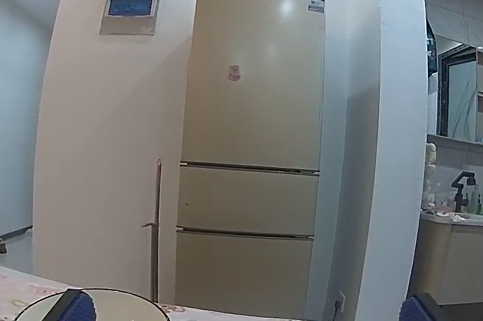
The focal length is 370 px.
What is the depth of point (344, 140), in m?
1.845
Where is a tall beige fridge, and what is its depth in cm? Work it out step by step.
Pixel: (253, 77)
Edges: (183, 137), (319, 147)
Apparent size = √((319 - 183)² + (147 - 137)²) = 136 px
True size ≈ 51.0 cm
Distance from the camera = focal length · true size / apparent size = 370 · 51.0 / 136 = 138.8 cm
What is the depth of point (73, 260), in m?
1.819
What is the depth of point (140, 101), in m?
1.796
